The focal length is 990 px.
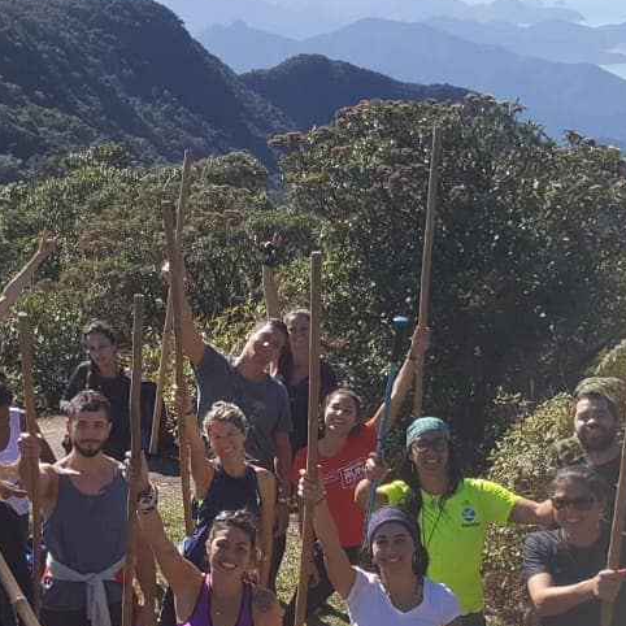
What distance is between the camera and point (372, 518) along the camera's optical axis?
4003 millimetres

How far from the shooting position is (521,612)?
745 centimetres

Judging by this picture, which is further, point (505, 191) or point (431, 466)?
point (505, 191)

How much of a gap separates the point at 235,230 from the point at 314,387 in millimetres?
12897

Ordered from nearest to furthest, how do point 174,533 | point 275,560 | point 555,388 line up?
point 275,560 < point 174,533 < point 555,388

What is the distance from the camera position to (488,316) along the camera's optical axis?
466 inches

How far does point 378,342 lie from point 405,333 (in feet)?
1.15

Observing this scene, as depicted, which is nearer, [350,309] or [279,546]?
[279,546]

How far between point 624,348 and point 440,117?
14.1 ft

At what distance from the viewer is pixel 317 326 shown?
449 centimetres

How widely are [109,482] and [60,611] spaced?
672 millimetres

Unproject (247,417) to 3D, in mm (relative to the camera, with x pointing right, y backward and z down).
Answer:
(-383, -5740, 610)

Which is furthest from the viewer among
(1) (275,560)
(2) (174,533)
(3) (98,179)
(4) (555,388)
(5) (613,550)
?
(3) (98,179)

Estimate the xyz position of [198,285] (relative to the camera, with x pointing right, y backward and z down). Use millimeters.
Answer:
(-1839, -15849, -437)

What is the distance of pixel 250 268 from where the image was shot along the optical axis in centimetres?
1582

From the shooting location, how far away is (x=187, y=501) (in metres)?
5.29

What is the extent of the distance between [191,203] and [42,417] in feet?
27.2

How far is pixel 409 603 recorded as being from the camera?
154 inches

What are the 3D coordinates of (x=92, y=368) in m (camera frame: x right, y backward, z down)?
(-1.44, -6.41, 0.36)

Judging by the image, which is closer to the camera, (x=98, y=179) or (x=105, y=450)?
(x=105, y=450)

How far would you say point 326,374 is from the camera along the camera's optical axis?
6.64m

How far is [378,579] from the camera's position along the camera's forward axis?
3986mm

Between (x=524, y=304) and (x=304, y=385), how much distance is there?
6.12m
